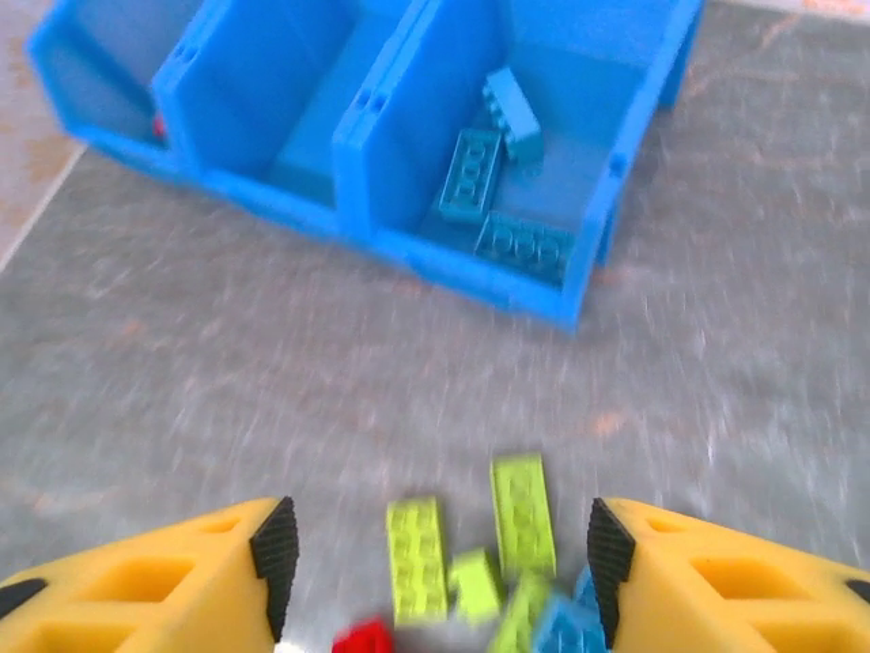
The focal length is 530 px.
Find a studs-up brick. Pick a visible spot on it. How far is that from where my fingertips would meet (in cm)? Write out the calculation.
Where the fingertips would meet: pixel (442, 522), depth ≈ 9.3 cm
Studs-up brick: pixel (415, 533), depth ≈ 32.2 cm
Ahead = object depth - fingertip depth = 32.2 - 9.3 = 22.9 cm
Right of the fingertips ≈ -1.6 cm
Down from the fingertips ≈ 9.4 cm
Distance = √(ahead² + right² + down²) = √(22.9² + (-1.6)² + 9.4²) = 24.8 cm
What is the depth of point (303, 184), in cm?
44.2
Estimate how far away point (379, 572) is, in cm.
33.8
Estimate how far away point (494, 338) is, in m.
0.368
